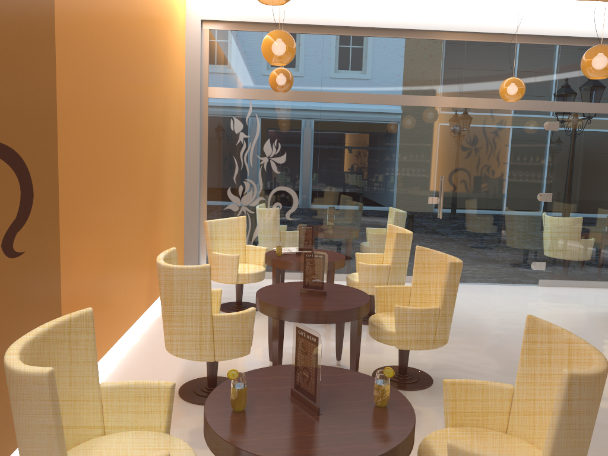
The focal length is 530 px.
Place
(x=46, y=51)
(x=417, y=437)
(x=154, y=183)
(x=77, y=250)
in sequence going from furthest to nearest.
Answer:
(x=154, y=183) > (x=77, y=250) > (x=417, y=437) > (x=46, y=51)

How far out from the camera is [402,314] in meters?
3.79

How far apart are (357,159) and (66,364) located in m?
5.66

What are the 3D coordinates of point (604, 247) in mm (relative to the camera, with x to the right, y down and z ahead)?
(4354, 280, 7639)

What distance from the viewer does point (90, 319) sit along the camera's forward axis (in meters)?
2.28

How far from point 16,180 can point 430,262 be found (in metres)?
3.05

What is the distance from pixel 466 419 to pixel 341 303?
144 centimetres

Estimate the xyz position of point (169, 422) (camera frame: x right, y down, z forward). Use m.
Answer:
(-0.61, 0.88, 2.37)

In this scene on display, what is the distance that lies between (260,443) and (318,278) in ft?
7.12

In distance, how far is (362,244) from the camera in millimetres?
7520

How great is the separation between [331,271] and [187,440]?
2.57 m

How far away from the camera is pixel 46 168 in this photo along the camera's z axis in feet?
10.1

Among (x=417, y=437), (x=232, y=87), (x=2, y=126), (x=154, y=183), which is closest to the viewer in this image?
(x=2, y=126)

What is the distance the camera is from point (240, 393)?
2.10 m

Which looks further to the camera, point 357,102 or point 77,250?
point 357,102

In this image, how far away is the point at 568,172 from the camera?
7.48 metres

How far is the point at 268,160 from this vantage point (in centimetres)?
733

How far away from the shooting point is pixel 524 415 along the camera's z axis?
94.9 inches

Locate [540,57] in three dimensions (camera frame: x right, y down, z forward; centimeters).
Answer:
(326, -236, 727)

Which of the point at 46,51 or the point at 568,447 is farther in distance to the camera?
the point at 46,51

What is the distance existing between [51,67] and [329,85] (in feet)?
15.2

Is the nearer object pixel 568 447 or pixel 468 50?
pixel 568 447

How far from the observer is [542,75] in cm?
730
